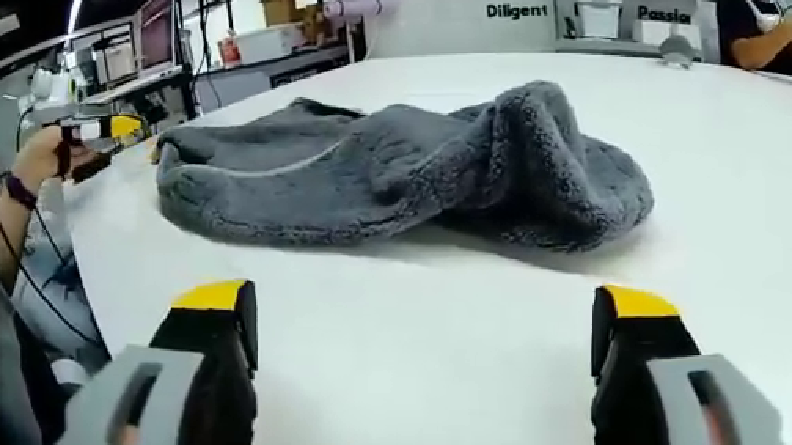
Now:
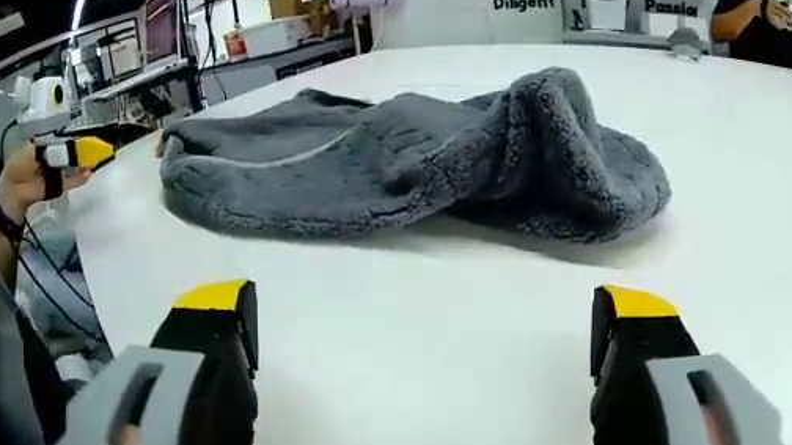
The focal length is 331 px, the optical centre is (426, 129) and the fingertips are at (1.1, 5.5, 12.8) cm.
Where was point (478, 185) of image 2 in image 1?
[464, 196]
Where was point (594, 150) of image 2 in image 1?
[577, 161]
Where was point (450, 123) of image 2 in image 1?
[437, 134]
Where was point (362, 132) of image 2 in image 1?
[352, 143]
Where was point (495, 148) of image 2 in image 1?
[480, 160]
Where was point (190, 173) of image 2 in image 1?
[186, 181]
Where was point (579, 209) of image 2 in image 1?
[560, 220]
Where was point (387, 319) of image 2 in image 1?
[377, 324]
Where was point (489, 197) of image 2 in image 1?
[475, 207]
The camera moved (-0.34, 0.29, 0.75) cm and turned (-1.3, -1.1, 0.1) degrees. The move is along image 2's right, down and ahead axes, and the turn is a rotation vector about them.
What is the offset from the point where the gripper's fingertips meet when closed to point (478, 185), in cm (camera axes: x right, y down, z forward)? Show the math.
In image 1: (464, 196)
Lens distortion: small
Without the rotation = (464, 196) rotated by (1.3, 1.1, -0.1) degrees = (470, 188)
Parallax in x = 470 - 478 = -8 px, too small to triangulate
Depth: about 18.3 cm
Right of the camera = (x - centre x) * depth / focal length = (478 - 426) * 18.3 / 331 = 2.9 cm
Down from the camera = (y - centre y) * depth / focal length = (185 - 129) * 18.3 / 331 = 3.1 cm
Offset = (right, down, depth) - fingertips = (2.9, 3.1, 18.3) - (1.1, 5.5, 12.8) = (1.8, -2.4, 5.5) cm
Is that point where the fingertips would close? no
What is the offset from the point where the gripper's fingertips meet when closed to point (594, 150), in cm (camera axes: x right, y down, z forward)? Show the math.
In image 1: (577, 161)
Lens distortion: too large to triangulate
Depth: about 16.2 cm
Right of the camera: about 9.1 cm
Down from the camera: about 1.1 cm
Offset = (right, down, depth) - fingertips = (9.1, 1.1, 16.2) - (1.1, 5.5, 12.8) = (8.0, -4.4, 3.4) cm
Is that point where the fingertips would close? no
